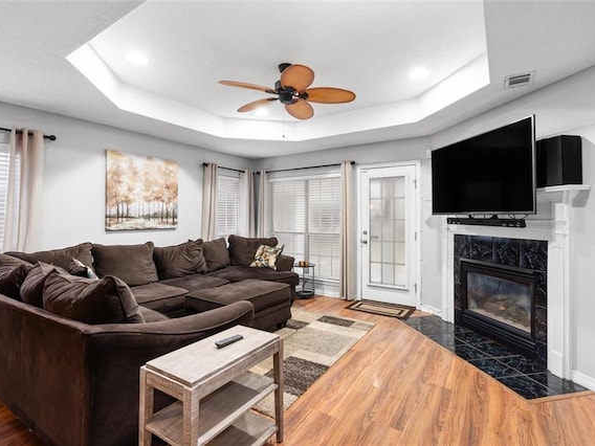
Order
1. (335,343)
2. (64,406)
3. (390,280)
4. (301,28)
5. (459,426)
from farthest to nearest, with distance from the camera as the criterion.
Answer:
(390,280) > (335,343) > (301,28) > (459,426) > (64,406)

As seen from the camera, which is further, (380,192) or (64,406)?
(380,192)

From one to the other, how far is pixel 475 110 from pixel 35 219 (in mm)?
4874

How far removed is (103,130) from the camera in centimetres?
394

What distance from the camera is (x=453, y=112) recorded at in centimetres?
350

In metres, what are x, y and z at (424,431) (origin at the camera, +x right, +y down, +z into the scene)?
(0.78, 1.28, 1.91)

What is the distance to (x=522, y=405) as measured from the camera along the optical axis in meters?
2.18

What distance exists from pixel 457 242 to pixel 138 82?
417 centimetres

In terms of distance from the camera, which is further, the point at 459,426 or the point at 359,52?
the point at 359,52

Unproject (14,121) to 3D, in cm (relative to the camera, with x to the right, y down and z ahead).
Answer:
(-293, -105, 322)

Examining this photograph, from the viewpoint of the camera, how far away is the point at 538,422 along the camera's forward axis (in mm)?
1999

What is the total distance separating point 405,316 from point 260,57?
11.7 ft

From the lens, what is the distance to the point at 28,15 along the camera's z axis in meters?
1.84

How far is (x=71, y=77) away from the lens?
263cm

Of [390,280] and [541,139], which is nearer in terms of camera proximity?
[541,139]

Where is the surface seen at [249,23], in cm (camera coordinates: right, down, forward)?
(-36, -152, 237)

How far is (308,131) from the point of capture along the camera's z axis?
4.77 m

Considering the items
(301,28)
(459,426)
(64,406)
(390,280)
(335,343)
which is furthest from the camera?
(390,280)

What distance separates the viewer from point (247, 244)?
506cm

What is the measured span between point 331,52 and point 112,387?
2916 mm

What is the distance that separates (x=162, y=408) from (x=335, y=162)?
4403 mm

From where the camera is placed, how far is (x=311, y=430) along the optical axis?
6.22 ft

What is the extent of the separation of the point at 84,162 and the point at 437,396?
439 cm
